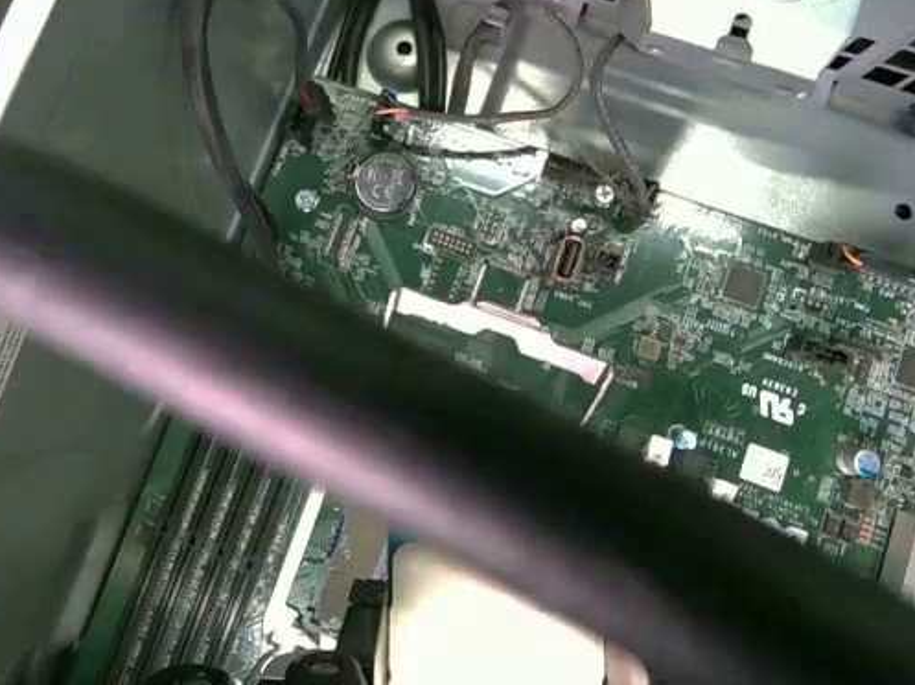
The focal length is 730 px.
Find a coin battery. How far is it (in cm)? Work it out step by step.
Pixel: (385, 183)
Edge pixels: (384, 153), (384, 216)
Size in the image = 216 - 153 = 63 px
Real size: about 2.1 cm
Distance = focal length * real size / size in the image = 730 * 2.1 / 63 = 24.3 cm
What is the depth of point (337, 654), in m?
0.120
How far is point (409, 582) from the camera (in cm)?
14.6
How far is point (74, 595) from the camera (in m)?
0.232
